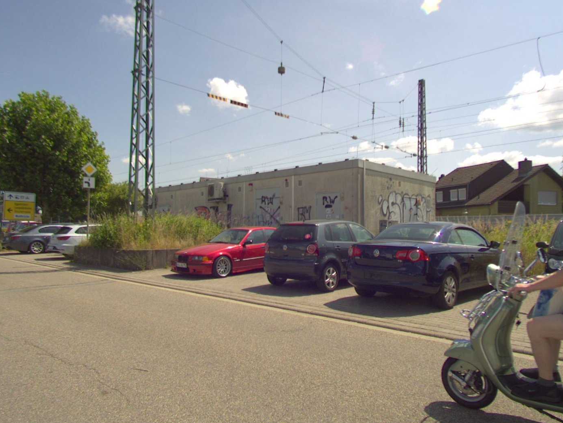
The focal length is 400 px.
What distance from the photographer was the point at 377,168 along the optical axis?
14888 mm

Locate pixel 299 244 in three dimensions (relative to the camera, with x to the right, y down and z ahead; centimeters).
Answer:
(37, 66, 815)

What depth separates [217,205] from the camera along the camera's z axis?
1954 cm

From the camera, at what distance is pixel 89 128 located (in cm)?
2591

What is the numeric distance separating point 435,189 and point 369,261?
12.9m

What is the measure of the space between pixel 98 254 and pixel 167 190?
9.97m

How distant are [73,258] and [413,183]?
1355cm

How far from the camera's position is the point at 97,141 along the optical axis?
84.8 ft

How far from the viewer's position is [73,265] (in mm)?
14564

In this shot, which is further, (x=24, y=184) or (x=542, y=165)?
(x=542, y=165)

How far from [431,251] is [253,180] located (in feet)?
39.8

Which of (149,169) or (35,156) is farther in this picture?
(35,156)

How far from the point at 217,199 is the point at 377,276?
13.2 m

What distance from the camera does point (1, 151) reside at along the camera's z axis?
21882 millimetres

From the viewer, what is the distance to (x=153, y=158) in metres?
14.6

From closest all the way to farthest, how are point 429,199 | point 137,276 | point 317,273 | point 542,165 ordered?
1. point 317,273
2. point 137,276
3. point 429,199
4. point 542,165

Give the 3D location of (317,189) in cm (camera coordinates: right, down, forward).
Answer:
(137, -79, 1521)

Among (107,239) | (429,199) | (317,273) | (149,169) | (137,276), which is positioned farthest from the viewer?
(429,199)

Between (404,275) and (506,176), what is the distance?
38797 millimetres

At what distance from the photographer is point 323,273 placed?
8029 millimetres

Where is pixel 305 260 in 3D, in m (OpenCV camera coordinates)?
(0.49, 0.94, 8.06)

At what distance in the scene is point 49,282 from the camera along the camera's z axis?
34.6ft

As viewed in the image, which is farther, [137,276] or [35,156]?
[35,156]
